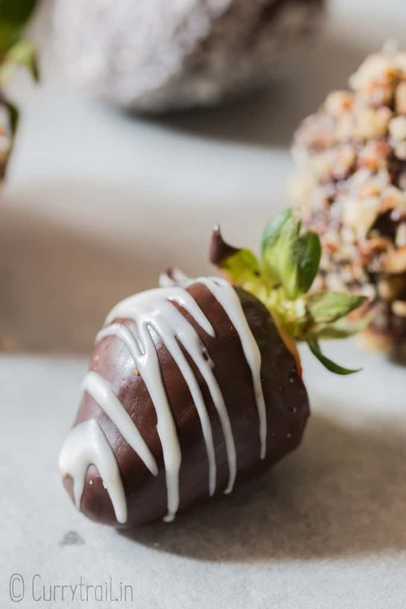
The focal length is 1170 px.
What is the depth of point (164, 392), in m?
0.160
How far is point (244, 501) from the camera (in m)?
0.175
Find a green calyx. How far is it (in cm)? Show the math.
Location: (290, 285)
Edge pixels: (217, 228), (356, 370)
Size in the image = sqrt((356 - 217)^2 + (370 - 228)^2) = 199 px
True size ≈ 2.9 cm
Distance from the camera = focal length * true size / size in the image = 1170 * 2.9 / 199 = 17.1 cm
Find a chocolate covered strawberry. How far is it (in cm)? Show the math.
Location: (200, 382)
Edge pixels: (83, 511), (320, 245)
Size in the image = sqrt((320 - 83)^2 + (511 - 245)^2) = 356 px
True size ≈ 4.9 cm
Distance from the camera = focal length * true size / size in the image = 1170 * 4.9 / 356 = 16.1 cm
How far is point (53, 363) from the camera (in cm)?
20.4
